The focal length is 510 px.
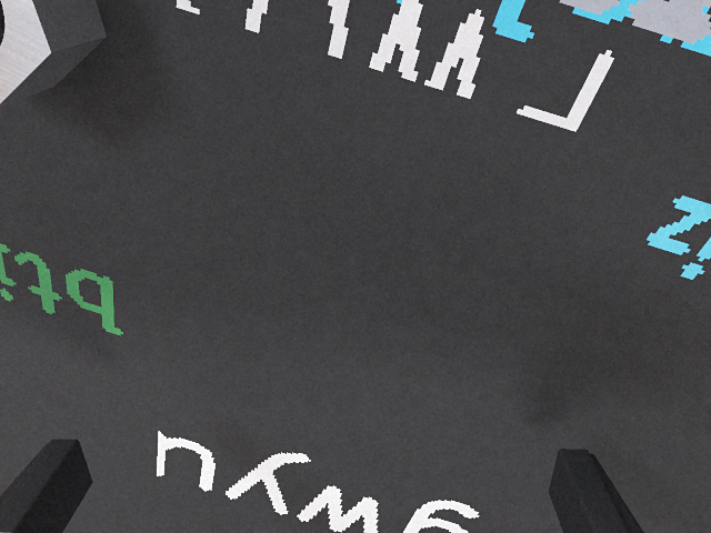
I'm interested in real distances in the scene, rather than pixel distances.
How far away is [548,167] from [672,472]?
0.080 m

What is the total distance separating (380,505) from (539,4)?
124mm

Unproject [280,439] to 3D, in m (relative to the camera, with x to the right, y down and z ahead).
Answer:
(-0.019, 0.044, 0.130)

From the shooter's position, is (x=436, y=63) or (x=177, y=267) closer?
(x=436, y=63)

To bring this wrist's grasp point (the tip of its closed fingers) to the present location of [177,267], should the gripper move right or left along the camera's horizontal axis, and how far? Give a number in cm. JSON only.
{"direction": "left", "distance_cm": 2.9}

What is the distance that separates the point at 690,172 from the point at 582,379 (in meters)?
0.045

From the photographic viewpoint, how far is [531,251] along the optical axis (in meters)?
0.089

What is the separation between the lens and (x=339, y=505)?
0.142 m

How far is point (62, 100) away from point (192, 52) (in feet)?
0.089

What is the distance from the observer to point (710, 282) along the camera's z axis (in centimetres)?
8.6

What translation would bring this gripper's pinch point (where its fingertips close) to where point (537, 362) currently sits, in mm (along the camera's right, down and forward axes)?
(44, -20, 2)

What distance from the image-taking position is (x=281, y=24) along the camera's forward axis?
76mm

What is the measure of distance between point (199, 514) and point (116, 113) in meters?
0.125

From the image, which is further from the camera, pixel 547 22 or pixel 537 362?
pixel 537 362

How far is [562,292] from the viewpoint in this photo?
92 mm

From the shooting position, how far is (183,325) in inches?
4.47

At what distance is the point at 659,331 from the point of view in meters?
0.093

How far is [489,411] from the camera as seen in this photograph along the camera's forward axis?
0.112m

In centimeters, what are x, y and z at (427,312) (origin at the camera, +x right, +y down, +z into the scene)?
(1.4, 0.9, 10.0)

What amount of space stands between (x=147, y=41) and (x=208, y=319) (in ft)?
0.185

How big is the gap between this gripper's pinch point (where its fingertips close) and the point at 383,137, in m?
0.064

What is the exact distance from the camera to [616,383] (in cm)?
10.2

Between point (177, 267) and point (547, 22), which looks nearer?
point (547, 22)

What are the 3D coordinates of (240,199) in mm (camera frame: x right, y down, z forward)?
(-21, -12, 93)
